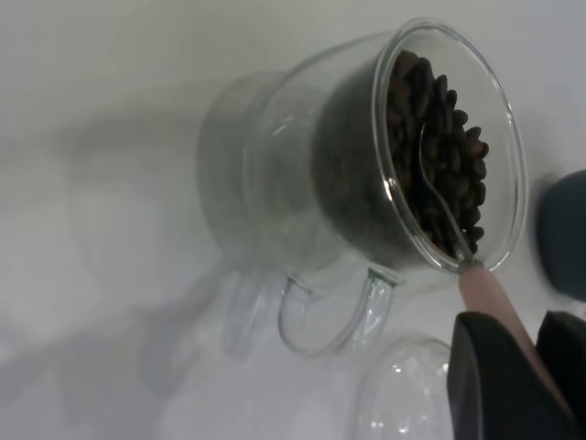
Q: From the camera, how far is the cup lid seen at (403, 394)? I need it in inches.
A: approximately 10.8 in
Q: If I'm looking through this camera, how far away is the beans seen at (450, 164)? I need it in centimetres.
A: approximately 20.2 cm
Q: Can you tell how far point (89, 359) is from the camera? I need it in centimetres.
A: approximately 17.7 cm
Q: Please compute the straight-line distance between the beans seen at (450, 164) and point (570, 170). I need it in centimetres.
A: approximately 29.4 cm
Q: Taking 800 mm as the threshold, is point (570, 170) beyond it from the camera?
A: no
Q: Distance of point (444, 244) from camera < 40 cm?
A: yes
